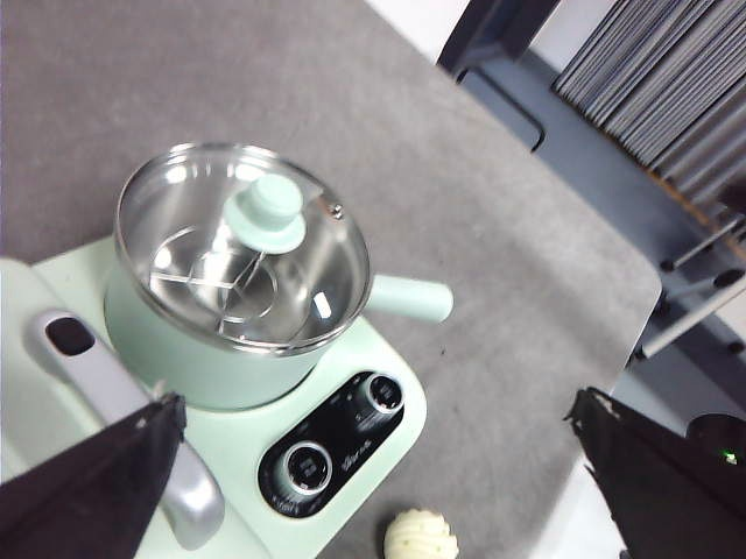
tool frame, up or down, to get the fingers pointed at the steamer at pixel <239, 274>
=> Down
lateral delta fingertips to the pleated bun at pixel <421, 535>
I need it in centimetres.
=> 2.8 cm right
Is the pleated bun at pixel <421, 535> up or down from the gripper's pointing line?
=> Down
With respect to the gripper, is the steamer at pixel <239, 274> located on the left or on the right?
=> Left
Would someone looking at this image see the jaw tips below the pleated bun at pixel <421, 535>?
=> No
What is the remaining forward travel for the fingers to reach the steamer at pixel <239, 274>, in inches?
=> About 9.0 in
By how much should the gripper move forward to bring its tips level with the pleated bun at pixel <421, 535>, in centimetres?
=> About 19.4 cm
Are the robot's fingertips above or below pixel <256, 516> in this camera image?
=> Above
